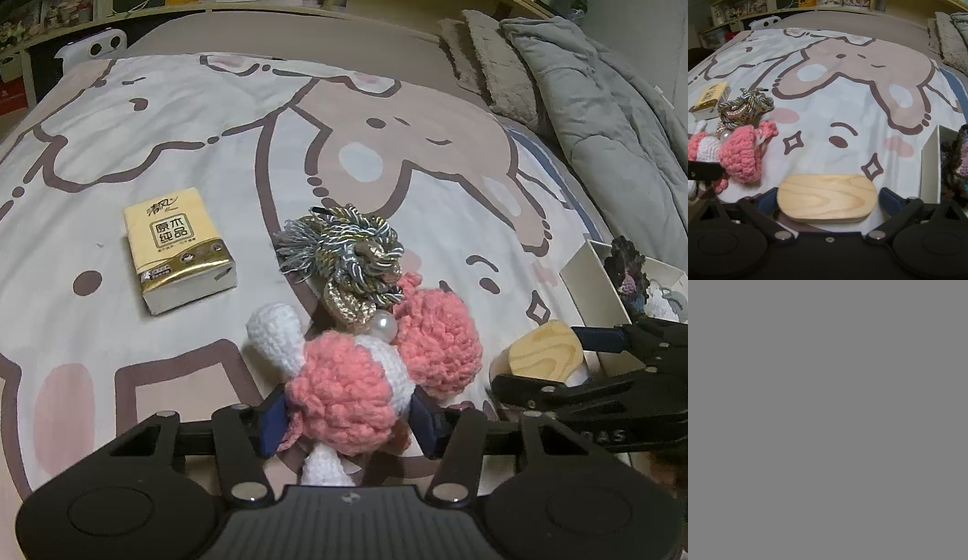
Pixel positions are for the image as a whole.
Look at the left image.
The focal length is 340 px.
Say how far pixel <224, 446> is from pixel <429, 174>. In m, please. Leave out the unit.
0.319
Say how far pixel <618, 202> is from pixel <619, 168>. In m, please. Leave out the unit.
0.077
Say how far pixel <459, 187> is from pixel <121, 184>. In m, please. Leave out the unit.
0.315
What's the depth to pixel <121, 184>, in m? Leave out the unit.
0.218
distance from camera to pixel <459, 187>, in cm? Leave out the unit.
33.0
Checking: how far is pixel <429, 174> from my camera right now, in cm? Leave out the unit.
33.0
